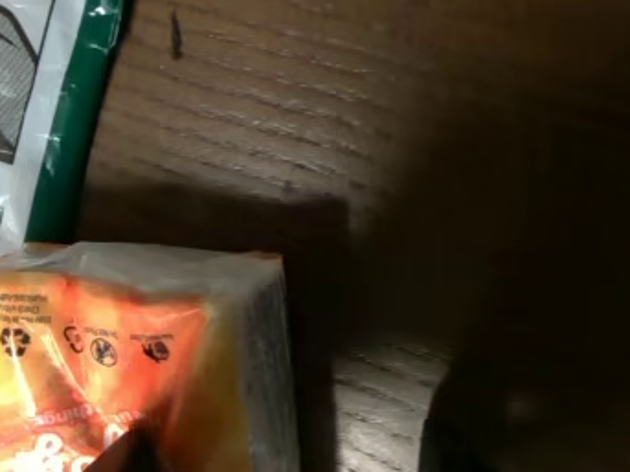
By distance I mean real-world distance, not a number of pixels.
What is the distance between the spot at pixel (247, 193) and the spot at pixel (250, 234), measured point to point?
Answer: 0.3 inches
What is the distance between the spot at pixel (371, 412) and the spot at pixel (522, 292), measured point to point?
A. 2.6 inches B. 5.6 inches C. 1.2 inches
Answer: C
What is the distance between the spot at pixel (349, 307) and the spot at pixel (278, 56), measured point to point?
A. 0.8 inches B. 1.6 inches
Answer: B
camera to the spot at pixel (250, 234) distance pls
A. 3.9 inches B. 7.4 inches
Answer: A
